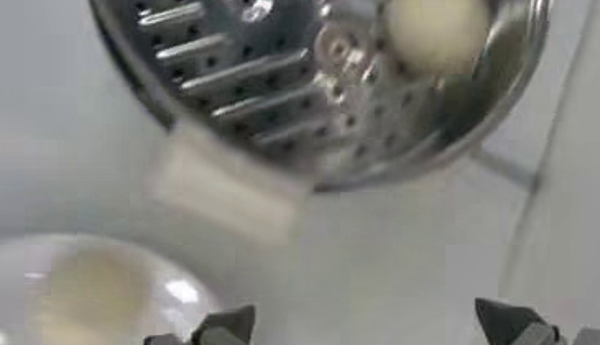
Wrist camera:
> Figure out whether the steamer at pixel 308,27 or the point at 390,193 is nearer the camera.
steamer at pixel 308,27
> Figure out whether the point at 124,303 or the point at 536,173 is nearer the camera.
point at 124,303
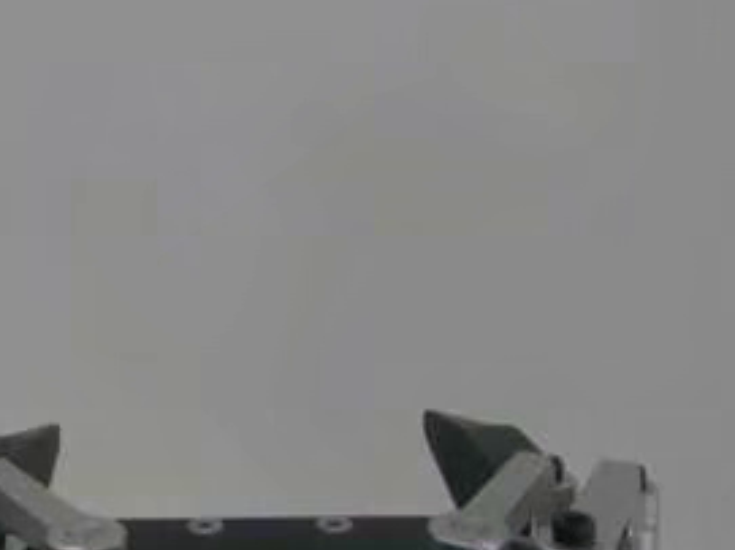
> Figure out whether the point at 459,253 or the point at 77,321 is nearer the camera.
point at 459,253
